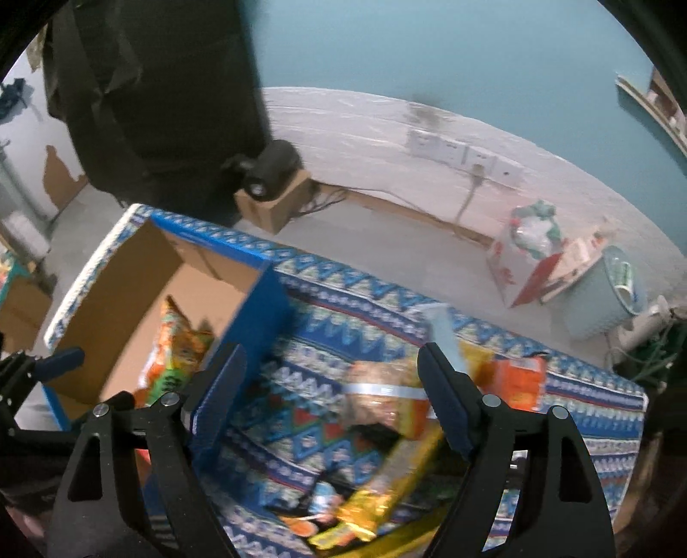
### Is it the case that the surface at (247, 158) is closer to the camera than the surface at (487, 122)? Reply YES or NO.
NO

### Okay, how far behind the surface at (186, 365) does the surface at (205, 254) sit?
65 millimetres

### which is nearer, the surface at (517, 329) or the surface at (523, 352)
The surface at (523, 352)

